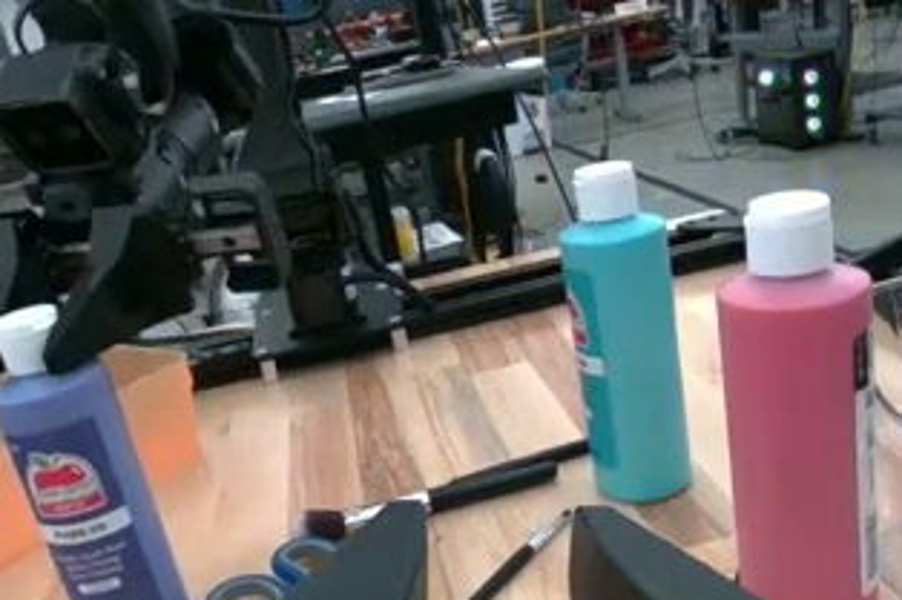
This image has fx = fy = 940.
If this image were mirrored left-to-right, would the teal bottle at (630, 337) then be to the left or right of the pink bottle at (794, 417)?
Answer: right
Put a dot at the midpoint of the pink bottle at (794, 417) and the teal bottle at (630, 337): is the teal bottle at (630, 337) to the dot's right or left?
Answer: left
